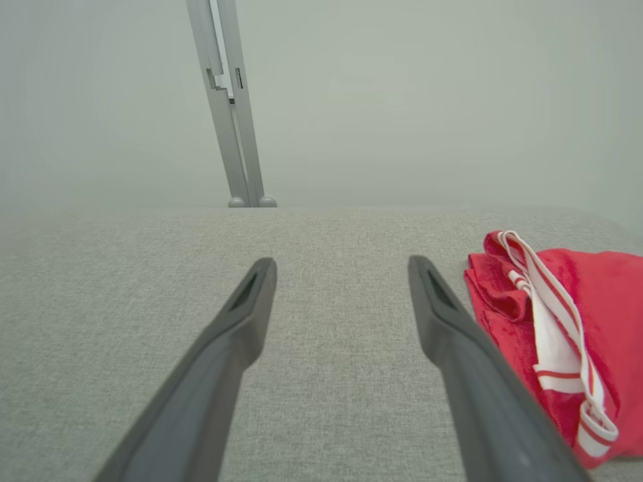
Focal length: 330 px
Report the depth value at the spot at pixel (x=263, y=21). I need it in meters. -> About 0.570 m from the camera.
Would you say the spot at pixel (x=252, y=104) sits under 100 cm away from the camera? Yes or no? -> Yes
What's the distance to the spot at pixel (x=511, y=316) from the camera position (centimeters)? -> It's 24.1 cm away.
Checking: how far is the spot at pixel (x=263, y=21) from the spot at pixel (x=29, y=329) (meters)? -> Approximately 0.565 m.
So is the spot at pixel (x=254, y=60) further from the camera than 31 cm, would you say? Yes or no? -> Yes
